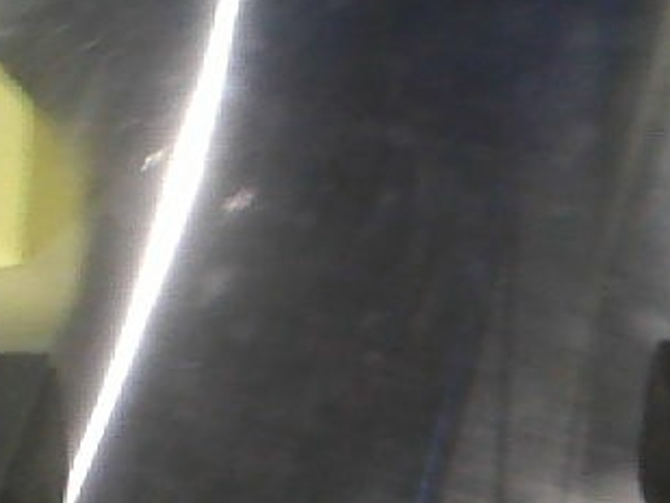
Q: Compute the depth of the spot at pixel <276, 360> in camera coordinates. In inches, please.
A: ~13.6 in
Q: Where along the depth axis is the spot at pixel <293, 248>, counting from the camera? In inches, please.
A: ~14.0 in
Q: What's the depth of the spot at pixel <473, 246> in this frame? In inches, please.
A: ~13.9 in
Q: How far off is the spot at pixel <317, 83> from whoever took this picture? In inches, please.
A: ~14.8 in
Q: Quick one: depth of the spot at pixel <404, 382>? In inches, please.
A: ~13.4 in
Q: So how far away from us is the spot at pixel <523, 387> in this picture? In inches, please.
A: ~13.4 in
